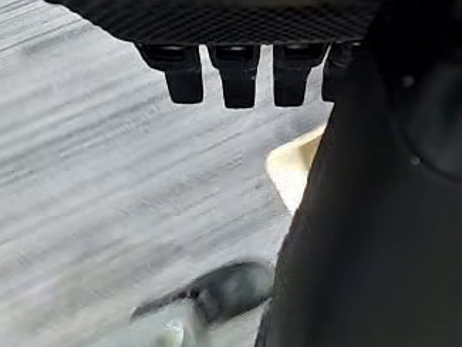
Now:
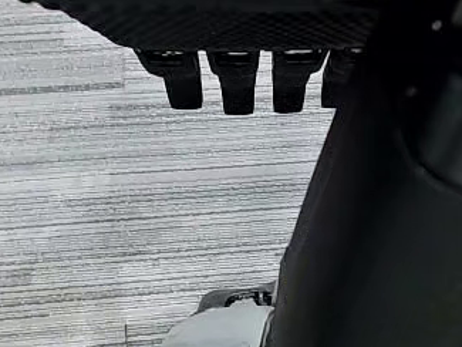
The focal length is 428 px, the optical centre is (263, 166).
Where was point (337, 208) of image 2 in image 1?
on the gripper
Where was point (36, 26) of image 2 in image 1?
out of view
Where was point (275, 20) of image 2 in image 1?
on the gripper
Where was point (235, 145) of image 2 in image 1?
[98, 183]
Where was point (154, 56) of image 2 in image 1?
on the gripper
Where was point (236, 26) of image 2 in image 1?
on the gripper
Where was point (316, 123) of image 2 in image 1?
[169, 128]
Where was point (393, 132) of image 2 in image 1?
on the gripper
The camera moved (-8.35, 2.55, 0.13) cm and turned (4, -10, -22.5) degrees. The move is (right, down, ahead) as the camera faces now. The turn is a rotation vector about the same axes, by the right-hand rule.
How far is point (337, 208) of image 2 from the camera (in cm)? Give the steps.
Same point in image 1: it moves with the camera, so can't triangulate
Estimated depth ≈ 5.1 cm
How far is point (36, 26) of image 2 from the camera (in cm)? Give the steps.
Same point in image 1: out of view, so can't triangulate
Estimated depth ≈ 65.2 cm
